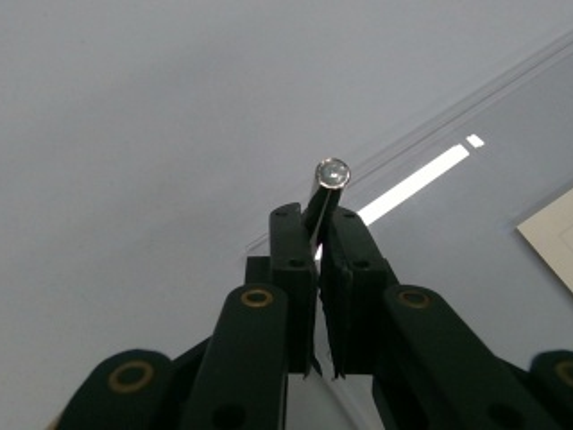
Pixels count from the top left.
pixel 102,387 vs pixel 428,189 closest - pixel 102,387
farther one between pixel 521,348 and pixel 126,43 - pixel 126,43
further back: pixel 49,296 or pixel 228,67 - pixel 228,67
